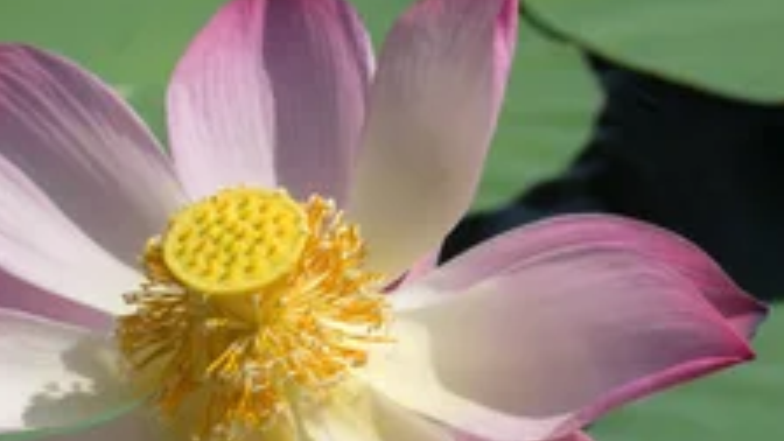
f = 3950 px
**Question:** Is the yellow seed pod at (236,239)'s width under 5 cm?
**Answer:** Yes.

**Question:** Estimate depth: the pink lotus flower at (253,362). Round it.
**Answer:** 83 cm.

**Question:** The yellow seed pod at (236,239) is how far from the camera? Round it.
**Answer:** 83 cm.

